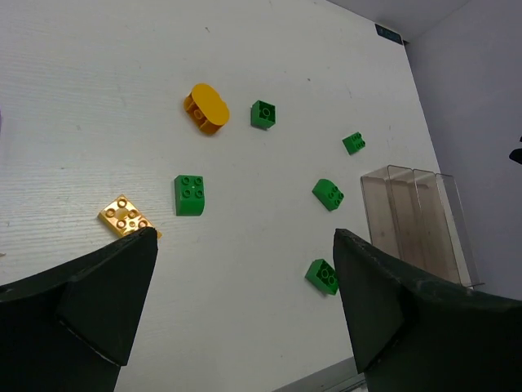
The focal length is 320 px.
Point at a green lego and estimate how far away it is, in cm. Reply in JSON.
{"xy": [325, 189], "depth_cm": 52.2}
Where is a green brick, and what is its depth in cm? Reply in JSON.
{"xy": [189, 192], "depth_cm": 39.0}
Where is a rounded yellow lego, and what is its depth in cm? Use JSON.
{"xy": [204, 105], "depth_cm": 42.2}
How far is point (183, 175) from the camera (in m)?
0.394
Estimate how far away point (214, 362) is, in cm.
37.7
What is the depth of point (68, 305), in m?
0.081
